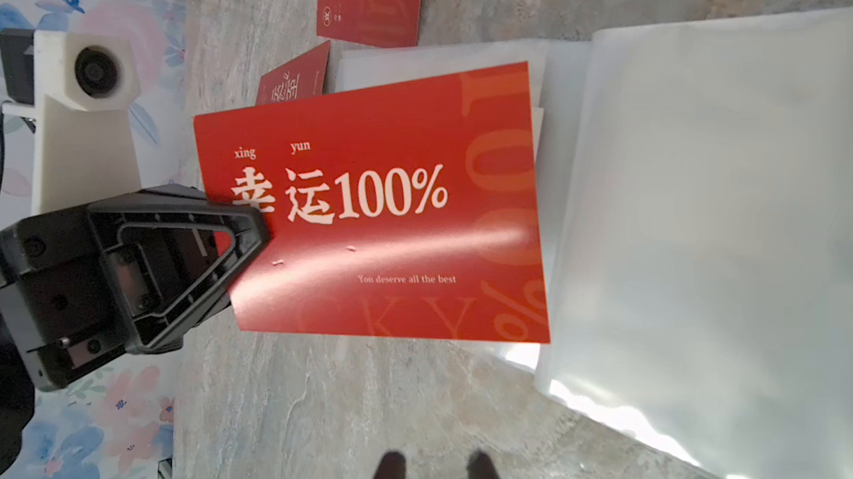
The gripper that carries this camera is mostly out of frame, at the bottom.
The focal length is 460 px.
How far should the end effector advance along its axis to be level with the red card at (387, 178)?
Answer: 9.3 cm
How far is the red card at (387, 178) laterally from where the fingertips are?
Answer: left: 2.2 cm
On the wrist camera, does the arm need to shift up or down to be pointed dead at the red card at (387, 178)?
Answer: up
